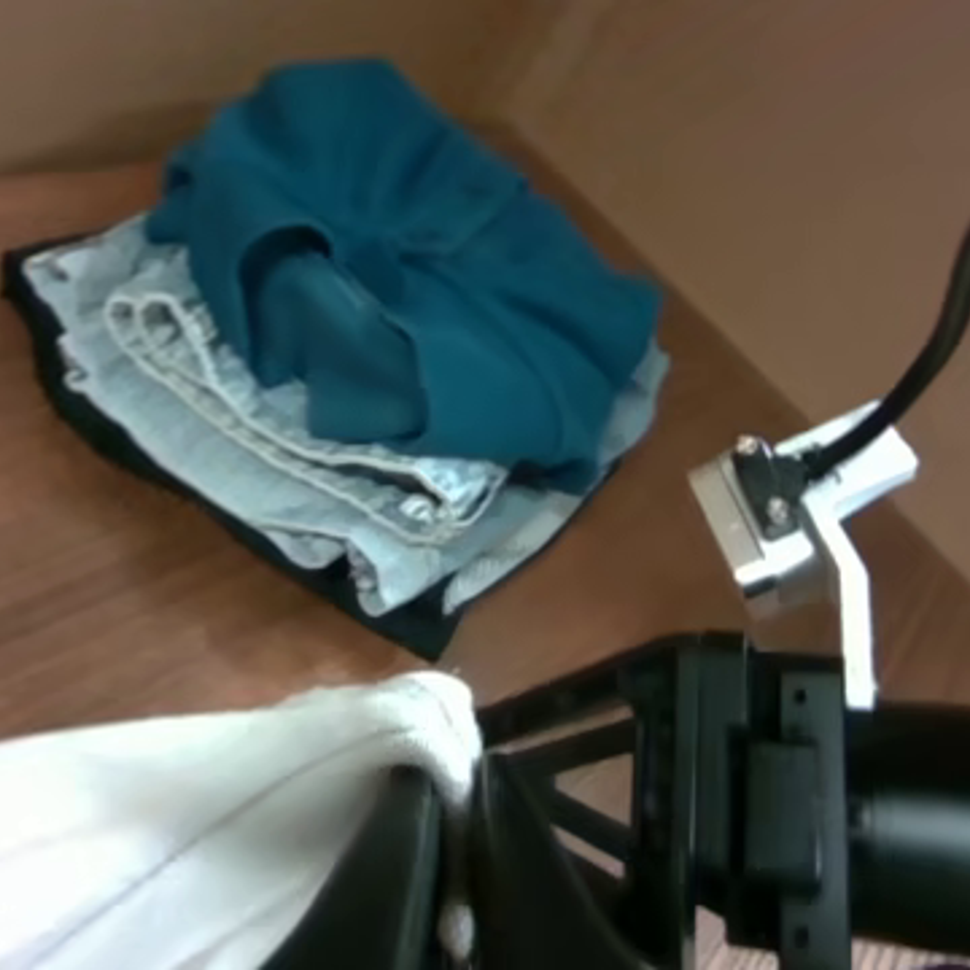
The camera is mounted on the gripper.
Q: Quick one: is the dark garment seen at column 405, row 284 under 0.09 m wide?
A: nope
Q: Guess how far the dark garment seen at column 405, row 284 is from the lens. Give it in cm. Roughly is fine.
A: 36
